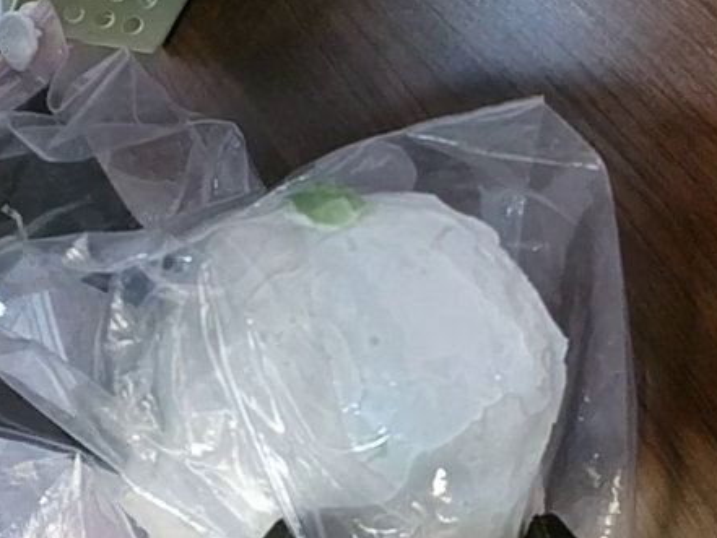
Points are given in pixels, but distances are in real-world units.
I'd like to know the distance between pixel (194,20) and pixel (551,210).
Answer: around 192 millimetres
pixel (551,210) vs pixel (194,20), which is further away
Answer: pixel (194,20)
Say whether pixel (270,174) sits closer to the lens than pixel (604,325) does. Return a boolean.
Answer: false
How far off is pixel (464,145) from whoever took this picture?
Answer: around 141 millimetres
depth from camera for pixel (7,127)
Answer: around 119 millimetres
how far between pixel (7,127) and pixel (604,325)
Answer: around 156 millimetres
Distance between pixel (517,455) and pixel (464,145) please
Answer: around 85 millimetres
